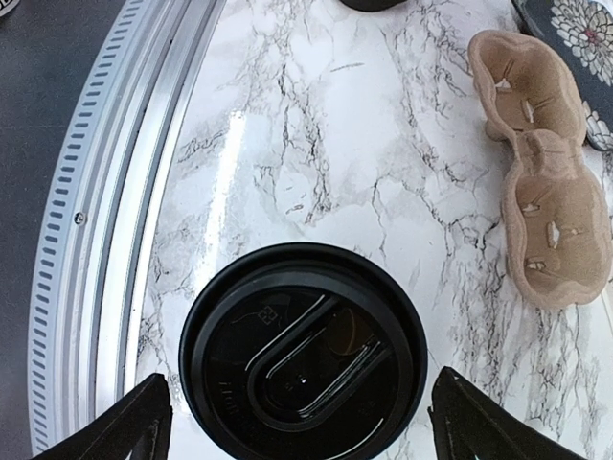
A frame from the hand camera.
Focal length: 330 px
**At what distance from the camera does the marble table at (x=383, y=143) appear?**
about 23.1 centimeters

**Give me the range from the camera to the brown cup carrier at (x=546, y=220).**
about 21.5 centimeters

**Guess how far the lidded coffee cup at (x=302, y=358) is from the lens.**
about 9.7 centimeters

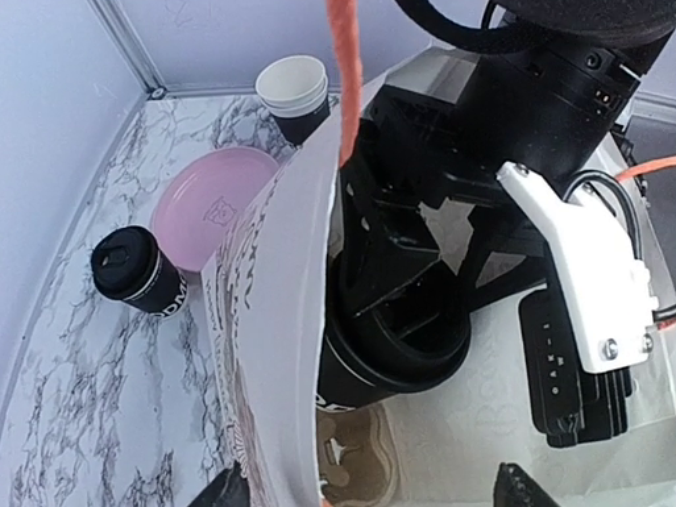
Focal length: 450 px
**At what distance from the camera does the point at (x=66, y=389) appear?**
about 52.6 centimeters

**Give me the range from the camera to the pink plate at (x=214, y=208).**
about 60.4 centimeters

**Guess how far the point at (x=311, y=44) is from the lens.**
about 68.7 centimeters

